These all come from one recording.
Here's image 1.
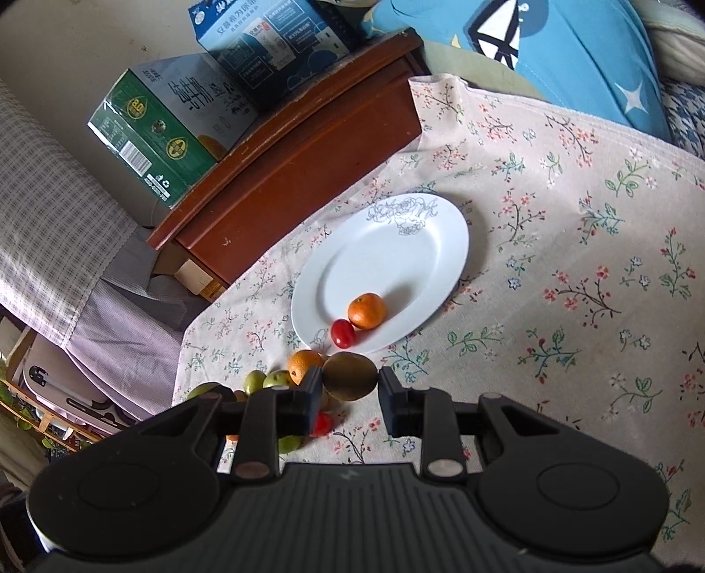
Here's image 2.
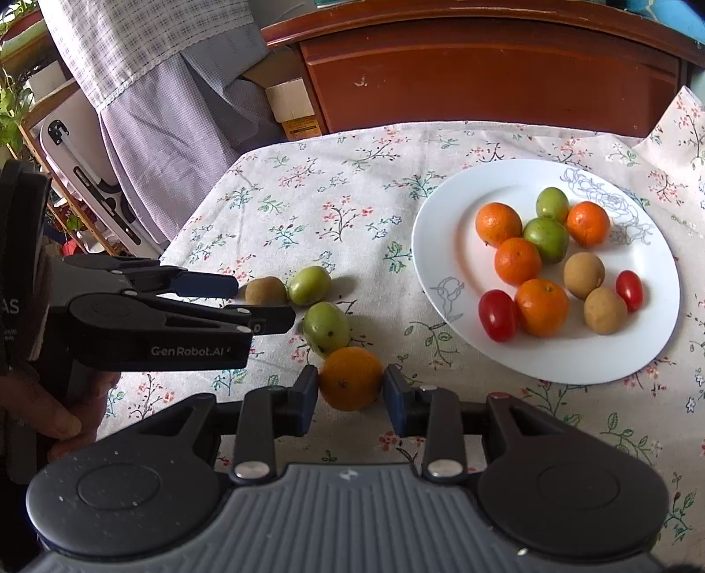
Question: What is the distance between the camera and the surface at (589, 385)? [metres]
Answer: 0.131 metres

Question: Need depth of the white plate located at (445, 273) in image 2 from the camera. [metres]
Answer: 0.198 metres

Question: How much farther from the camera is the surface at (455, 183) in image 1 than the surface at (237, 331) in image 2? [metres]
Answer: 0.193 metres

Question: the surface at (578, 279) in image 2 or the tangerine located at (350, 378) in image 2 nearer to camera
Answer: the tangerine located at (350, 378) in image 2

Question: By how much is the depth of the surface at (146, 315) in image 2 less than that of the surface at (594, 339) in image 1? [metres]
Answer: 0.041 metres

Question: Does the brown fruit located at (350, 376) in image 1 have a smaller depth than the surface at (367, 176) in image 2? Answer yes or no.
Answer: yes

